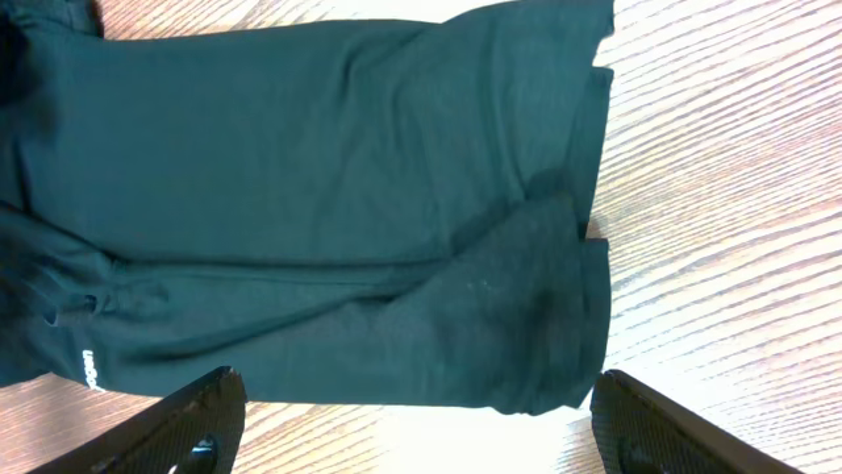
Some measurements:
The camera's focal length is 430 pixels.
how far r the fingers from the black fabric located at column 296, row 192 26 cm
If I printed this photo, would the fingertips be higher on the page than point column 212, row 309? no
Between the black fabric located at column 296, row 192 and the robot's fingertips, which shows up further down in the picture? the robot's fingertips
